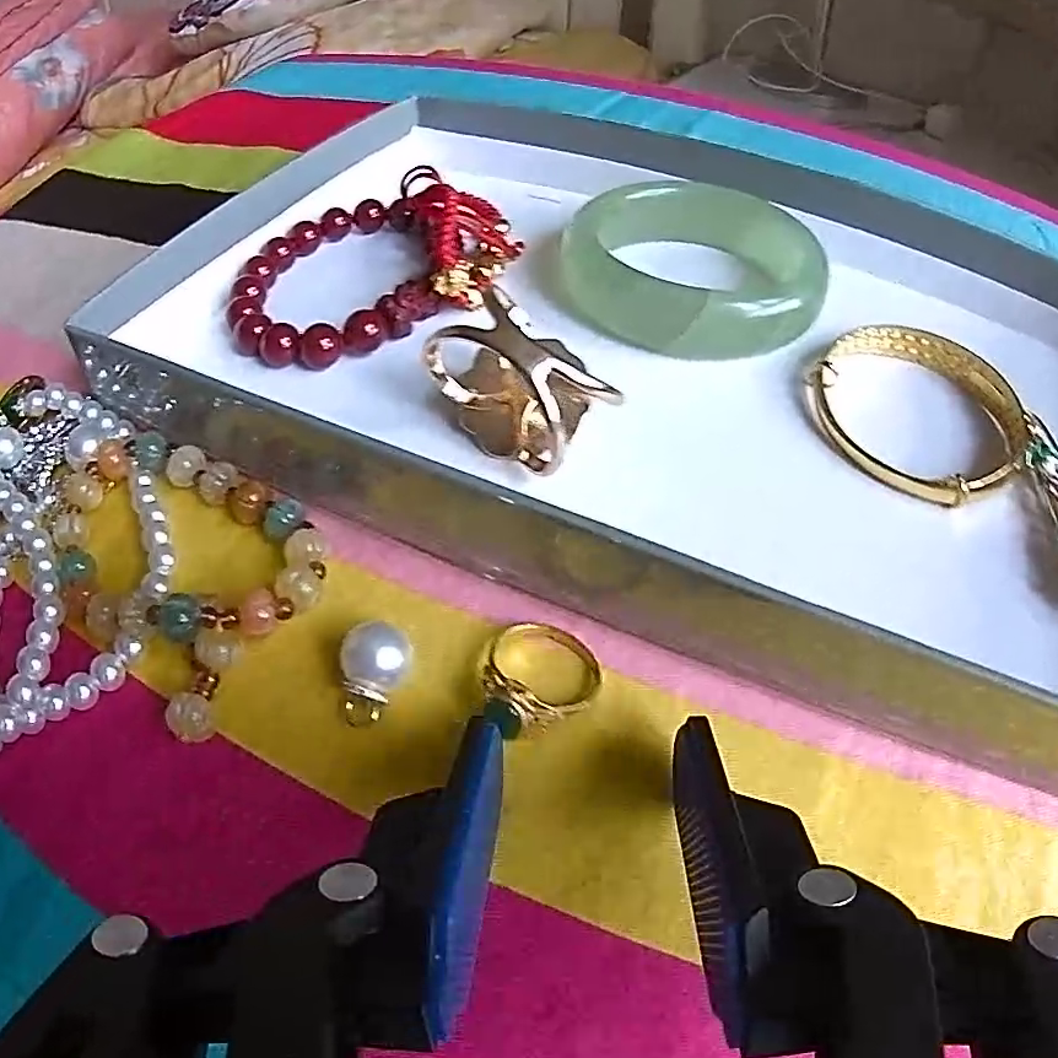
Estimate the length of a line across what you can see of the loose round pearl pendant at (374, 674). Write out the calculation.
Actual size ≈ 1.9 cm
Edges: (374, 620), (374, 722)
Apparent size = 722 - 620 = 102 px
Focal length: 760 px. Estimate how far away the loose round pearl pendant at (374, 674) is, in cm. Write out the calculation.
Depth = focal length × actual size / apparent size = 760 × 1.9 / 102 = 14.2 cm
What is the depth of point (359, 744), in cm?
13.1
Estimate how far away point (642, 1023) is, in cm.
10.4
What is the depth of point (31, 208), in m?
0.28
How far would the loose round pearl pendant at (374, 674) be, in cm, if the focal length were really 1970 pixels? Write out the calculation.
Depth = focal length × actual size / apparent size = 1970 × 1.9 / 102 = 36.7 cm
